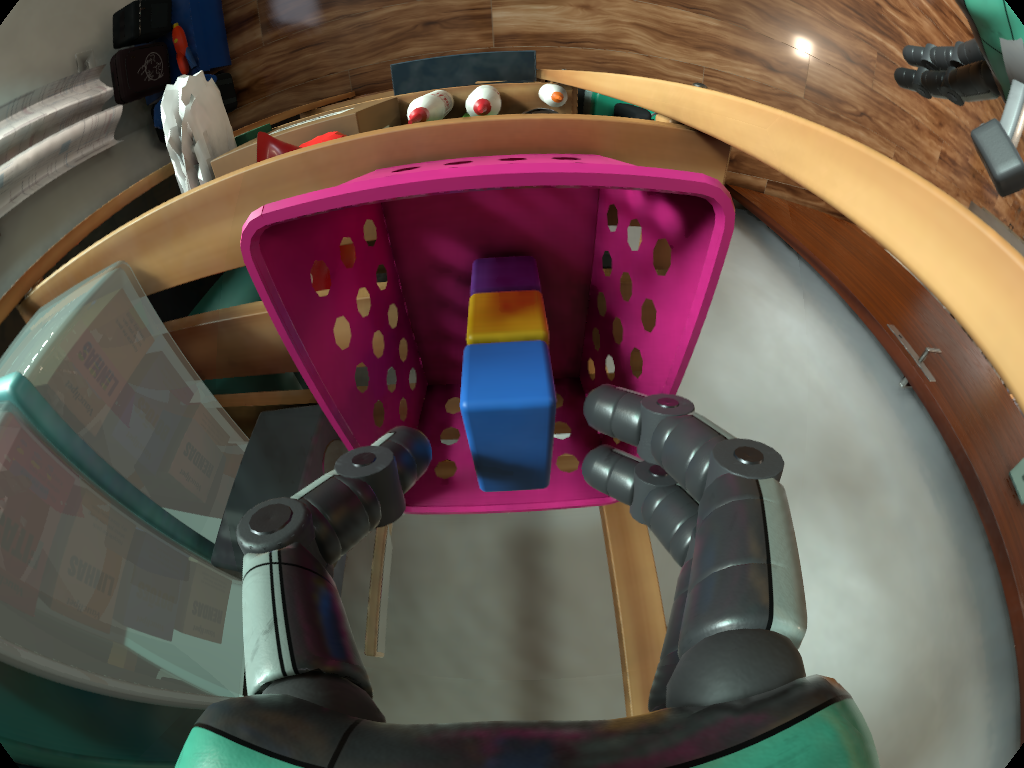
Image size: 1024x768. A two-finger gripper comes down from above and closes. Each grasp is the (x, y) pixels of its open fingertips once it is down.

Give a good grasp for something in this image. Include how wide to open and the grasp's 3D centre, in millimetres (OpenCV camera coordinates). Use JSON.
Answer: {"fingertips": [[446, 392], [573, 388]], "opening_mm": 52, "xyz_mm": [-1, 3, 152]}

